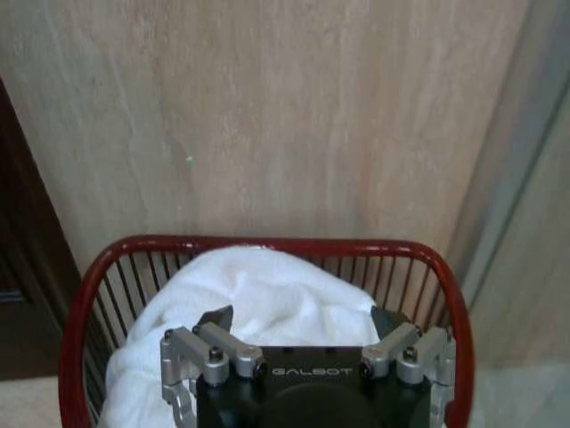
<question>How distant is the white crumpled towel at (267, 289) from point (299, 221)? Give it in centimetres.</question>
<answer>~7.5cm</answer>
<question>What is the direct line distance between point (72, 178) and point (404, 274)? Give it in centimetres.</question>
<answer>~39.1cm</answer>
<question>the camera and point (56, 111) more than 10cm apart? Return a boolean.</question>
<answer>true</answer>
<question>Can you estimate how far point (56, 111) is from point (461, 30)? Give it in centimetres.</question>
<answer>~39.4cm</answer>
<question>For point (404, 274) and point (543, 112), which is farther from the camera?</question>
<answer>point (404, 274)</answer>
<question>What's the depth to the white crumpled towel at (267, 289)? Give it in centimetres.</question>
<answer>~31.6cm</answer>
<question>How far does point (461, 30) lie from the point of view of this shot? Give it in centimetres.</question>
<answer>~27.3cm</answer>
